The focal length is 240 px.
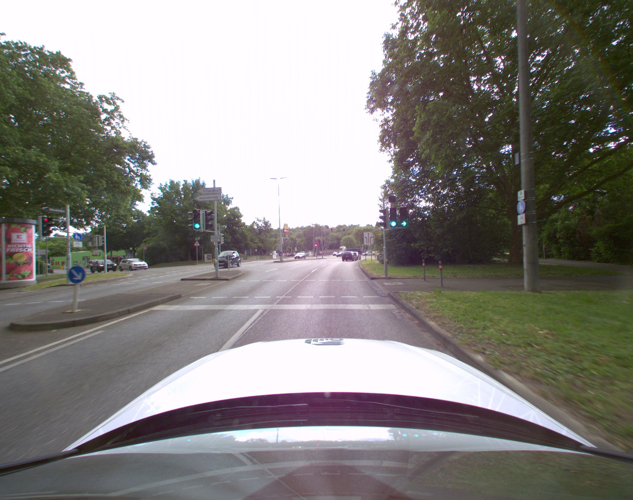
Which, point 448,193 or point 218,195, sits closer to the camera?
point 218,195

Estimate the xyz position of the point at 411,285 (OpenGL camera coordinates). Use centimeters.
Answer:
(355, -143, -926)

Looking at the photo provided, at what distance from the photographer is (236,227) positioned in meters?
47.3

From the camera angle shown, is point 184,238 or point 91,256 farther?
point 91,256

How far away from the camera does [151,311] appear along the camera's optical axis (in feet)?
19.7

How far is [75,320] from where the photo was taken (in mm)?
5010

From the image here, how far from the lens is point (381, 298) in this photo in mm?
7399

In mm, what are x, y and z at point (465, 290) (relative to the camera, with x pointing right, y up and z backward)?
(4615, -1331, -7567)

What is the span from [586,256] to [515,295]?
2229 cm

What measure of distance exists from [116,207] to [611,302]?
102ft

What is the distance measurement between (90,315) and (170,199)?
4026 centimetres

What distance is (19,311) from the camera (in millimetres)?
6467

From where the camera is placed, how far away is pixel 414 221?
18.4 meters

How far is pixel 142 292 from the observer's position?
8.64 metres

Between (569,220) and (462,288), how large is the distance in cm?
2145

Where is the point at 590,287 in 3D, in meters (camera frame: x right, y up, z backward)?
(9.33, -1.32, -8.20)

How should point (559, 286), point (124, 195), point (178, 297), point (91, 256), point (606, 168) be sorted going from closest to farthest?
point (178, 297) → point (559, 286) → point (606, 168) → point (124, 195) → point (91, 256)

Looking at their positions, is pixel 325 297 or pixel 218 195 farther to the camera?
pixel 218 195

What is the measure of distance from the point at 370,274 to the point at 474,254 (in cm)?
949

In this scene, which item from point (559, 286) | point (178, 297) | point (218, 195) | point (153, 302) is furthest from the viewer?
point (218, 195)

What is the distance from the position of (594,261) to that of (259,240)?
49.9 metres

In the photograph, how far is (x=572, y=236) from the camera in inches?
832

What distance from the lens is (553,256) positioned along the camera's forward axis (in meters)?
24.4
